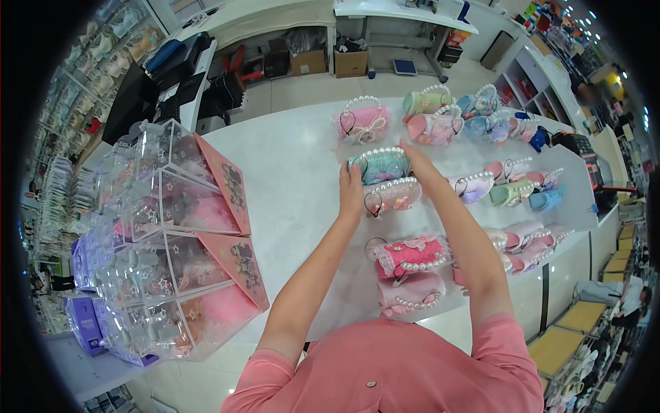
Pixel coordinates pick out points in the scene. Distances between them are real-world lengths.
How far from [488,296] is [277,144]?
0.600 metres

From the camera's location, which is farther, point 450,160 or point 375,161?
point 450,160

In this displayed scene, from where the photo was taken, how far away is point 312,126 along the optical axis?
552 mm

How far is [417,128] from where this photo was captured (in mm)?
538

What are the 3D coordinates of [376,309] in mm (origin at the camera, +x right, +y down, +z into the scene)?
(94, 241, 530)

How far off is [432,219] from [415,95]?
35.7cm

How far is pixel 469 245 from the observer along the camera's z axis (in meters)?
0.326

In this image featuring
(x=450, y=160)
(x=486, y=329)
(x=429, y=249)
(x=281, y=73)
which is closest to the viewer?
(x=486, y=329)

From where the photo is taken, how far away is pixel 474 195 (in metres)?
0.472

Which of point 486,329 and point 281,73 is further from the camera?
point 281,73

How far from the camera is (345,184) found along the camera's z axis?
0.450 m

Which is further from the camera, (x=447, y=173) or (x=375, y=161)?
(x=447, y=173)

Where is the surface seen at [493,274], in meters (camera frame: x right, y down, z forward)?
(0.255, 0.091, 0.280)

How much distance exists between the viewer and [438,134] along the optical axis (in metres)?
0.511

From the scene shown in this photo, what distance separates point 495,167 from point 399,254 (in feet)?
1.421

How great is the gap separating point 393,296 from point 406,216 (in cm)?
22.5

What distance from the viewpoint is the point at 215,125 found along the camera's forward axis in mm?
1185

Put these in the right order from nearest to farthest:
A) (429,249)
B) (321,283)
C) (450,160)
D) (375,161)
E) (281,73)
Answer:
(321,283)
(429,249)
(375,161)
(450,160)
(281,73)

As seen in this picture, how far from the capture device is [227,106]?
154.8 centimetres

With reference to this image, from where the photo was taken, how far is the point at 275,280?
0.521 meters

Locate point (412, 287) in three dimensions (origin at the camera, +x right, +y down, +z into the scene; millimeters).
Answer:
(153, 146, 428)

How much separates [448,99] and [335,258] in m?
0.556

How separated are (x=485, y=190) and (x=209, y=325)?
688mm
